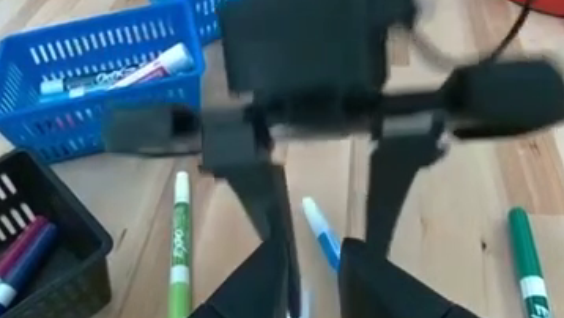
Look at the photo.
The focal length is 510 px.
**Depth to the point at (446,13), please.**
Around 47.2 cm.

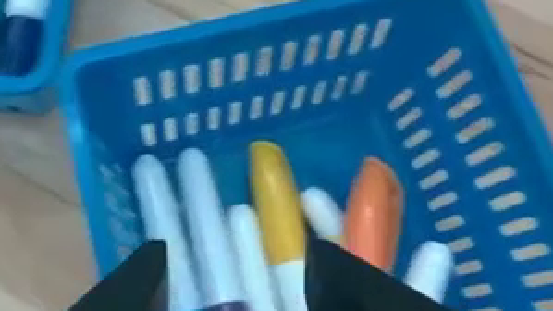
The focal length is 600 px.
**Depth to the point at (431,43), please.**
Around 18.1 cm.

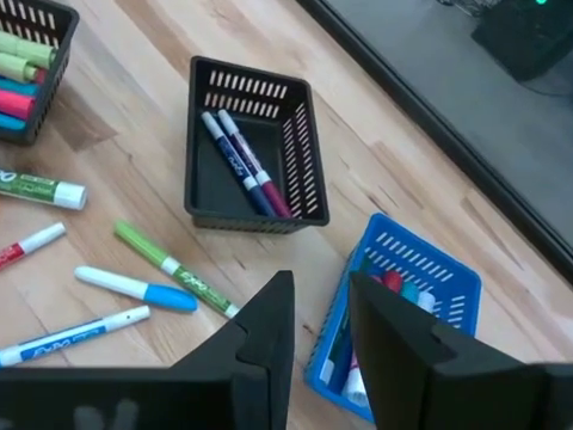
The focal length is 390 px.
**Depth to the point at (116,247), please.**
Around 29.3 cm.

